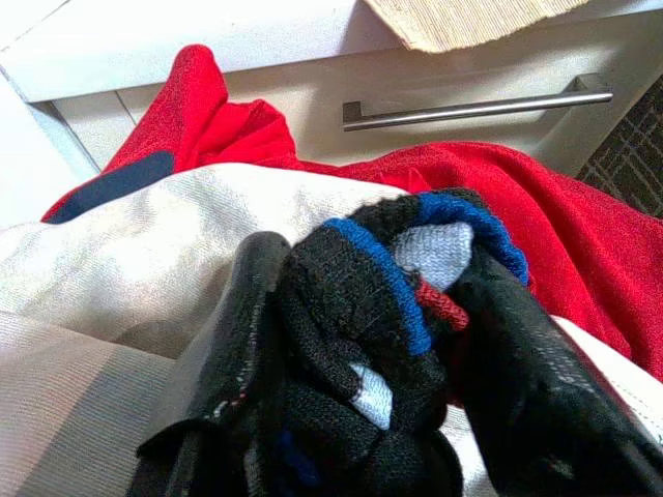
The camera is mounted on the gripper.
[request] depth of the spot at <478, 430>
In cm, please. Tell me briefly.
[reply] Depth: 7.0 centimetres.
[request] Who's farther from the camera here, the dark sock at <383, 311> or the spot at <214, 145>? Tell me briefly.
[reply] The spot at <214, 145> lies farther out.
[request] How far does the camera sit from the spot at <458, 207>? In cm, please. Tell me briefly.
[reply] Close to 7.4 centimetres.
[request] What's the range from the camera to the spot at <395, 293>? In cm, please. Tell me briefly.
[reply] Roughly 6.7 centimetres from the viewpoint.
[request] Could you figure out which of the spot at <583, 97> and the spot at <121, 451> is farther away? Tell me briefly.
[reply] Probably the spot at <583, 97>.
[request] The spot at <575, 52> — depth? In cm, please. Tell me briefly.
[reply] Roughly 30.4 centimetres.
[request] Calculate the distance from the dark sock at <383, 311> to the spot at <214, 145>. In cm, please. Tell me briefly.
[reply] Close to 15.6 centimetres.
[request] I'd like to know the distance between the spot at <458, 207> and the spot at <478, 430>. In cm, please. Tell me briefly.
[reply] They're about 3.8 centimetres apart.
